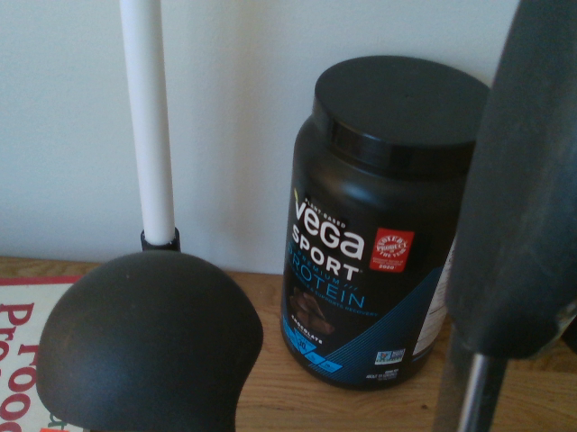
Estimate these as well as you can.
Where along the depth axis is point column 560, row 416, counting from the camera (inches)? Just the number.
17.0
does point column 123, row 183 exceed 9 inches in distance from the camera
yes
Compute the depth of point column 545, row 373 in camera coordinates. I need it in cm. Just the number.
46.2
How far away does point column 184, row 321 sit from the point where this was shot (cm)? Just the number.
17.9
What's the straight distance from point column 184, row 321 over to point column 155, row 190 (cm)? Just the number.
19.7
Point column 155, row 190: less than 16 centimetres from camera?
no
